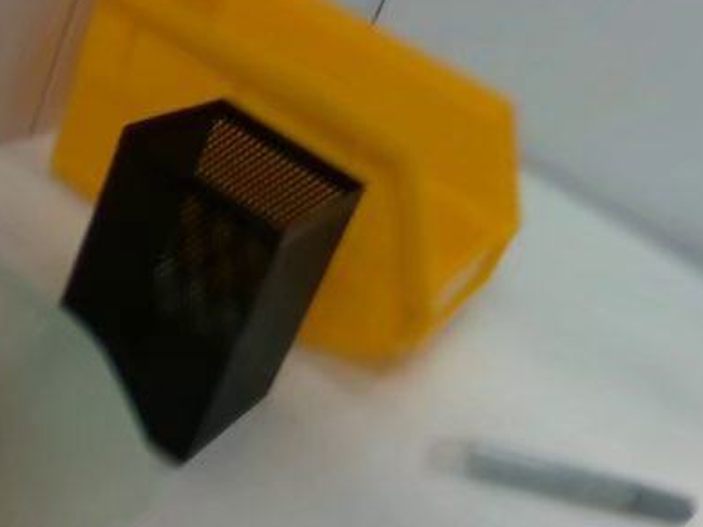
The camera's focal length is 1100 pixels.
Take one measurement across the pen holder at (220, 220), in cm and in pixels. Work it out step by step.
Actual span: about 9.3 cm
Opposite edges: (88, 227), (299, 325)
Apparent span = sqrt((299 - 88)^2 + (325 - 227)^2) = 233 px
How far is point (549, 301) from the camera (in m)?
0.661
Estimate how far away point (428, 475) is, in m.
0.467
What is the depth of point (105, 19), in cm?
51.4
